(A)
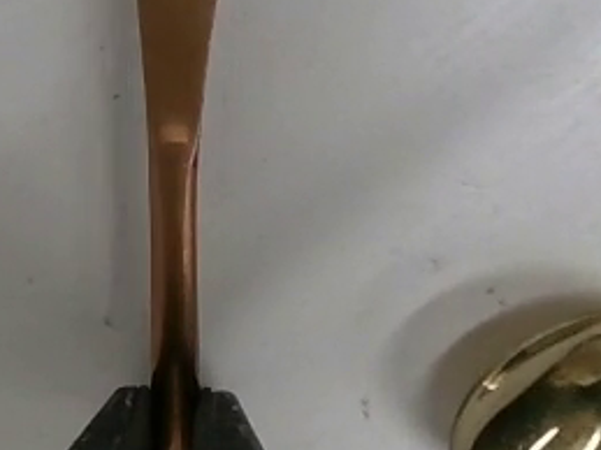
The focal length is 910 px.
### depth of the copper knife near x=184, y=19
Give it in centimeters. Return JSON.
{"result_cm": 11.8}

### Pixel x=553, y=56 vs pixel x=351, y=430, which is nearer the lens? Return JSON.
{"result": "pixel x=553, y=56"}

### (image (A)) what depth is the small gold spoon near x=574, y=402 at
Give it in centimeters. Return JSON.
{"result_cm": 14.8}

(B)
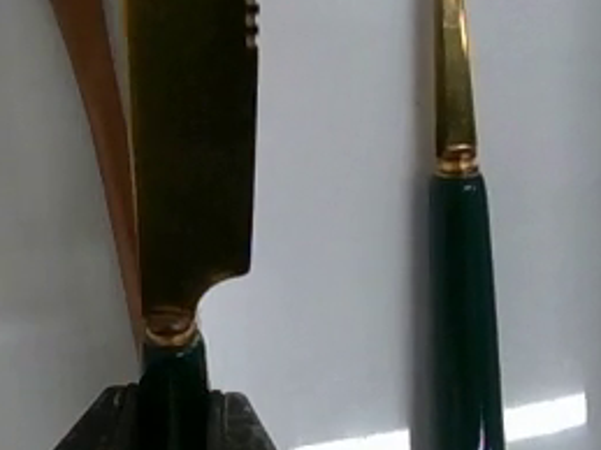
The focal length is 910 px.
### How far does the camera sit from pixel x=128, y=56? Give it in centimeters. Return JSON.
{"result_cm": 11.0}

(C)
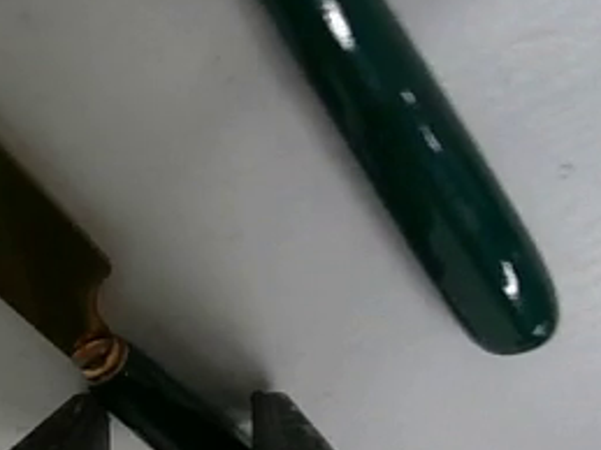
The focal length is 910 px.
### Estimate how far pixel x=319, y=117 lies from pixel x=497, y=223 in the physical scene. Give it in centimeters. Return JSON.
{"result_cm": 2.7}

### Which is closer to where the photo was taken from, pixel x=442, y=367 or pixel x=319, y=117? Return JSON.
{"result": "pixel x=319, y=117"}

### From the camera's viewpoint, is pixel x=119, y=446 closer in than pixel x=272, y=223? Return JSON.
{"result": false}

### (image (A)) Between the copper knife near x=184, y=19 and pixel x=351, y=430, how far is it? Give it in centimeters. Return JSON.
{"result_cm": 7.7}

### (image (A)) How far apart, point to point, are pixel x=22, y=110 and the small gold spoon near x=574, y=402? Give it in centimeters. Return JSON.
{"result_cm": 9.7}

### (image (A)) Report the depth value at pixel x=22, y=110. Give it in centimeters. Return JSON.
{"result_cm": 12.6}

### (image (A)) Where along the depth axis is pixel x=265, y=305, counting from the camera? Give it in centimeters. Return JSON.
{"result_cm": 14.4}

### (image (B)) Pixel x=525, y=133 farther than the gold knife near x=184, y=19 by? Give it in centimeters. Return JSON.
{"result_cm": 7.2}

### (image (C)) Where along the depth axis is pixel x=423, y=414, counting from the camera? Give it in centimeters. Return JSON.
{"result_cm": 15.8}

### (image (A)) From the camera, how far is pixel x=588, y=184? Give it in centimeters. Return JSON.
{"result_cm": 13.9}

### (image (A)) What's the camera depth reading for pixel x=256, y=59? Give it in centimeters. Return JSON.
{"result_cm": 12.6}

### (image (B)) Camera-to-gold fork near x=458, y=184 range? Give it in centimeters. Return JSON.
{"result_cm": 17.3}

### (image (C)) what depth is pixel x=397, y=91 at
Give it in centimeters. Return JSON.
{"result_cm": 11.0}

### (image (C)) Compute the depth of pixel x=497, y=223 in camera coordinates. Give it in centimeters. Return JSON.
{"result_cm": 12.3}

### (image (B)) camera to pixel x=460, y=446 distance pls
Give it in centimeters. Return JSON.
{"result_cm": 18.4}

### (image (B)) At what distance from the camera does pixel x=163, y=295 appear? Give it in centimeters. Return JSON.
{"result_cm": 12.7}

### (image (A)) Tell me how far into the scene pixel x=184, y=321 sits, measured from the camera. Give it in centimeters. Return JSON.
{"result_cm": 13.7}

